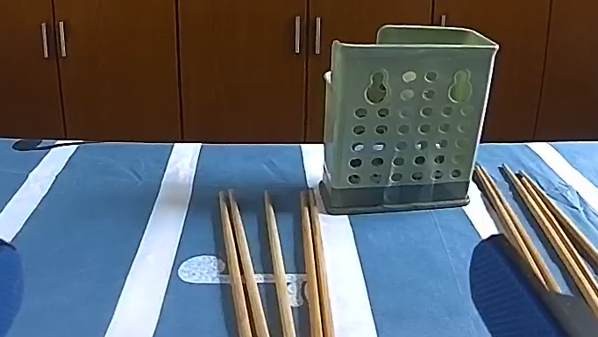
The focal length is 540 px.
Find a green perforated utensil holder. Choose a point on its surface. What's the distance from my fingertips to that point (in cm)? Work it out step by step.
Where the fingertips would meet: pixel (249, 235), depth ≈ 13.1 cm
Green perforated utensil holder: pixel (405, 97), depth ≈ 39.6 cm
Ahead = object depth - fingertip depth = 39.6 - 13.1 = 26.5 cm
Right of the fingertips ≈ 11.8 cm
Down from the fingertips ≈ -3.2 cm
Straight-line distance = √(ahead² + right² + down²) = √(26.5² + 11.8² + (-3.2)²) = 29.2 cm
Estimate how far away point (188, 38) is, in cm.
154.7
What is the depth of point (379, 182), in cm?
42.3
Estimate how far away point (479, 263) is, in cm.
11.2
